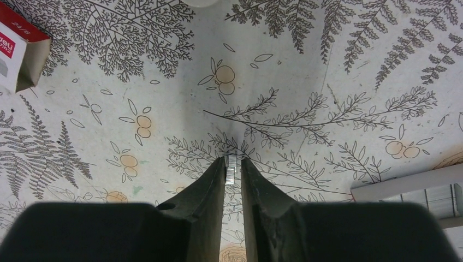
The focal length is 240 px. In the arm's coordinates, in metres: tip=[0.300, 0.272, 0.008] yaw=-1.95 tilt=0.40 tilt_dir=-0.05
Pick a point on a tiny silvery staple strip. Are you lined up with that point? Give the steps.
Tiny silvery staple strip: pixel (232, 156)
Spot straight below the gripper: (233, 158)
Gap right in the image ≈ 0.000 m
Gap up in the image ≈ 0.001 m
Image right, in the arm's axes = (cos(yaw), sin(yaw)) = (cos(-1.95), sin(-1.95)) = (-0.370, -0.929)
Image up, in the arm's axes = (-sin(yaw), cos(yaw)) = (0.929, -0.370)
Move = gap right * image right + gap up * image up = 0.000 * (-0.370, -0.929) + 0.001 * (0.929, -0.370) = (0.001, 0.000) m
Goal = tip + move = (0.300, 0.272) + (0.001, 0.000) = (0.301, 0.272) m
Distance to move = sqrt(0.001^2 + 0.000^2) = 0.001 m
Lined up (within 0.02 m)? 0.001 < 0.02, so yes
